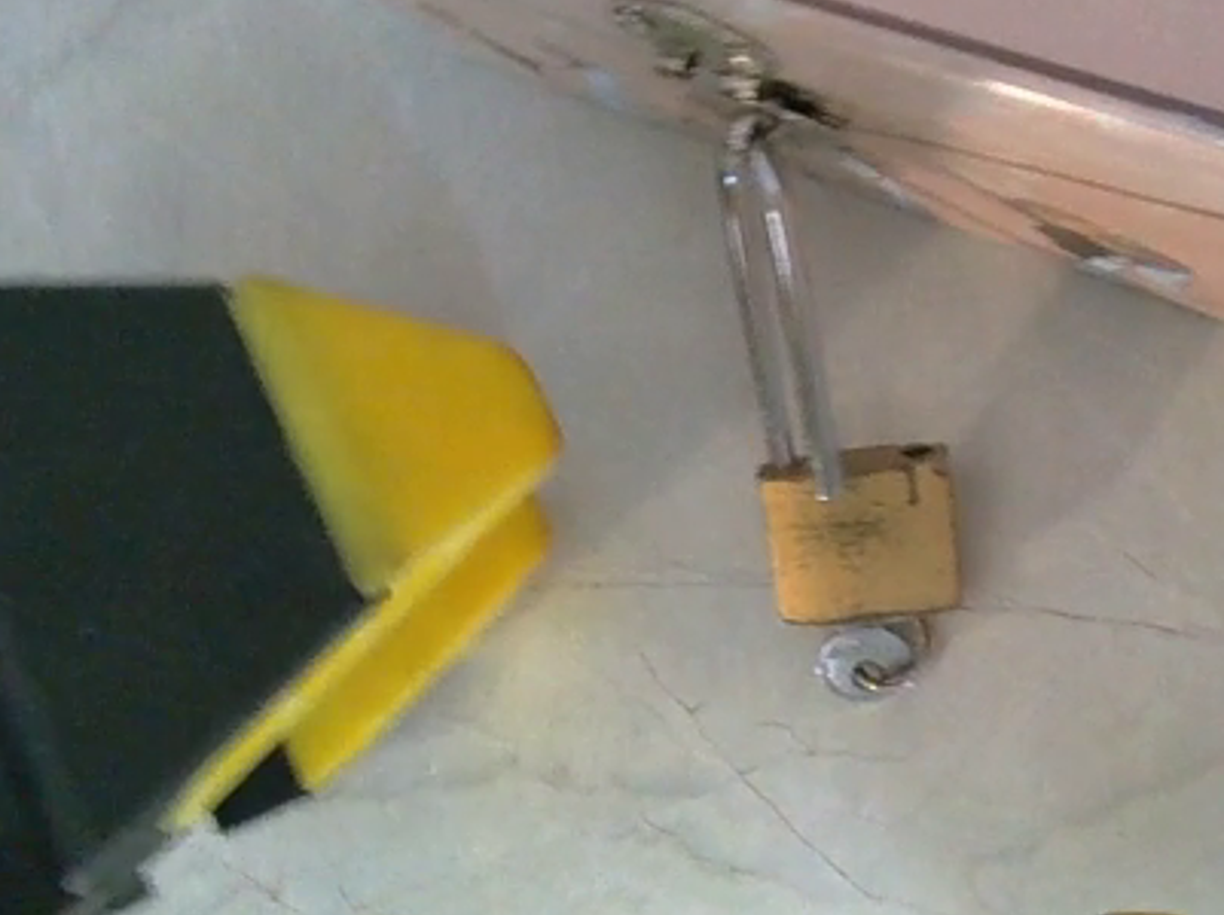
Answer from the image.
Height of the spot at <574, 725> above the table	0 cm.
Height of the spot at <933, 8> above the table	9 cm.
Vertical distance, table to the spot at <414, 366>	9 cm.
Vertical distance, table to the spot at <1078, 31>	9 cm.
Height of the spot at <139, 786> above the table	12 cm.
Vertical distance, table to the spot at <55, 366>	12 cm.
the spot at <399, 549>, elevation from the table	10 cm.
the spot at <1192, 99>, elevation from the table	9 cm.
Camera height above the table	20 cm.
